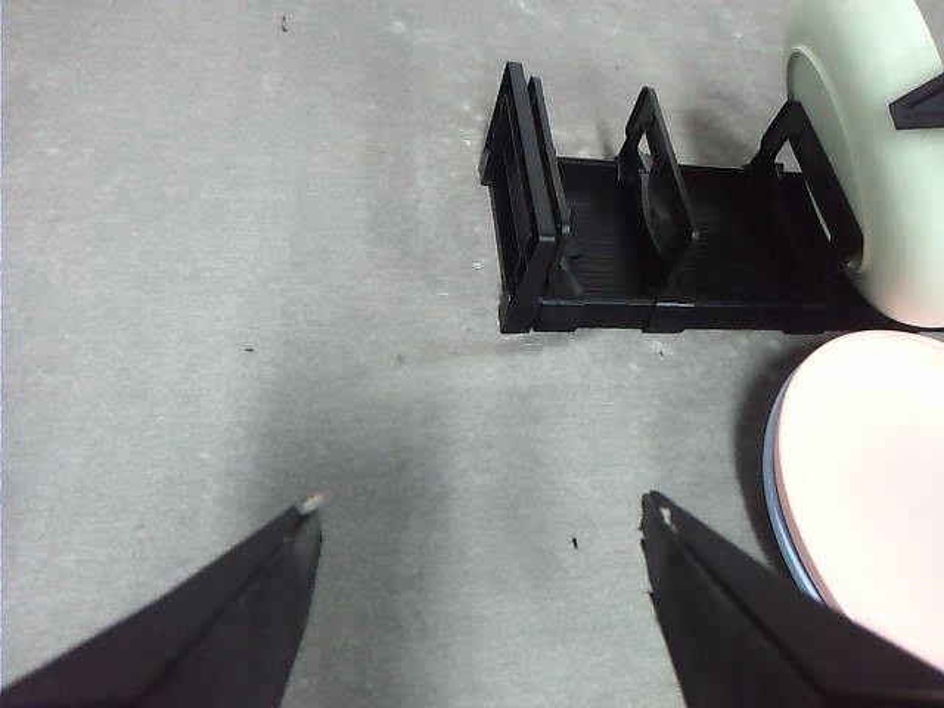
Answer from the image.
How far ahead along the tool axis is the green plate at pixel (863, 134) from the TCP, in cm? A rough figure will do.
20 centimetres.
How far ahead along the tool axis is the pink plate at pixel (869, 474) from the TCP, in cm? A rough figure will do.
21 centimetres.
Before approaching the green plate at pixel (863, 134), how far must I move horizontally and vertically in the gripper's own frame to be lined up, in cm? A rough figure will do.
16 centimetres right and 6 centimetres up.
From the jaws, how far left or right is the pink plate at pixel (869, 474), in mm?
204 millimetres right.
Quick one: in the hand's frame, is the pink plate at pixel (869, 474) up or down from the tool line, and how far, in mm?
114 millimetres down.
